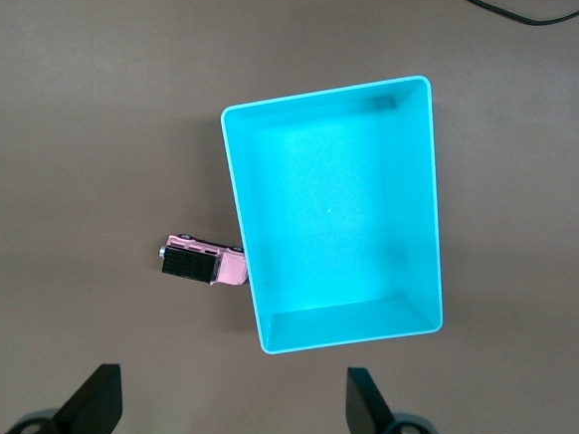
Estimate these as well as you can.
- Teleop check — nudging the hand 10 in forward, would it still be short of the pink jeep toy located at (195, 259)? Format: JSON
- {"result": true}
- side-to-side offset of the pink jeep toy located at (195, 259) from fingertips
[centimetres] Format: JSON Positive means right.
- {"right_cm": -8.1}
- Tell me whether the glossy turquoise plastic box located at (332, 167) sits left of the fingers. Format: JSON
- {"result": false}
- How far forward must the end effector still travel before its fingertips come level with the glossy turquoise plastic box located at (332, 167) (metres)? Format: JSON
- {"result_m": 0.405}
